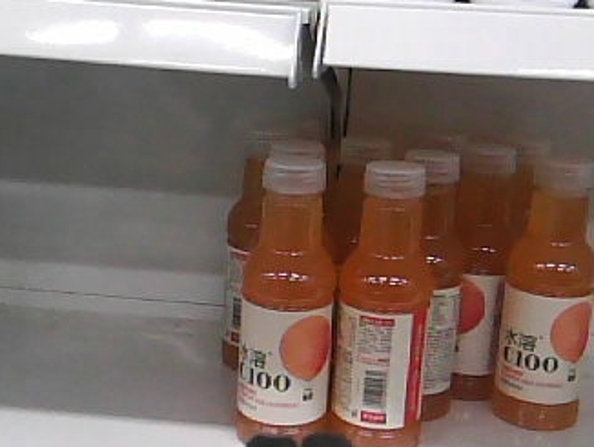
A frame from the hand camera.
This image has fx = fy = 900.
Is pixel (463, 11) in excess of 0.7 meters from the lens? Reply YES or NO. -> NO
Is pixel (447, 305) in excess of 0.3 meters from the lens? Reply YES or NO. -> YES
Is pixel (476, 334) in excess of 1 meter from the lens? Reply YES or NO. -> NO
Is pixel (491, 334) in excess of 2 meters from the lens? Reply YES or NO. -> NO
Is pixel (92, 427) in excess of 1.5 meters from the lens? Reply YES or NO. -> NO
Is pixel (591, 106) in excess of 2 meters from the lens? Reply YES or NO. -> NO
